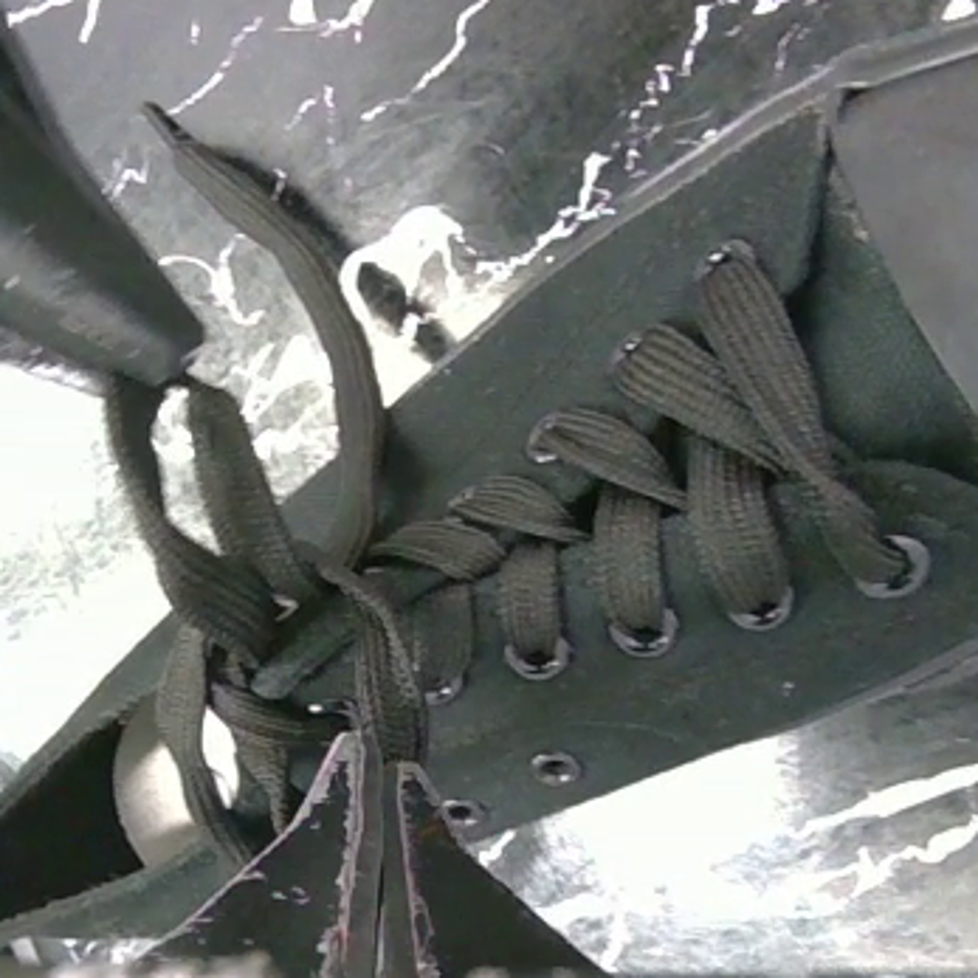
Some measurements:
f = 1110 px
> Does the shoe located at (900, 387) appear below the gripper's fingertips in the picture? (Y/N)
N
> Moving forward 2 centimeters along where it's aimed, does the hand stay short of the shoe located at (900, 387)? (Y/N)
Y
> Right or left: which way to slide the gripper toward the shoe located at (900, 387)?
right
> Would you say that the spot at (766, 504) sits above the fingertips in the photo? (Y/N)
Y
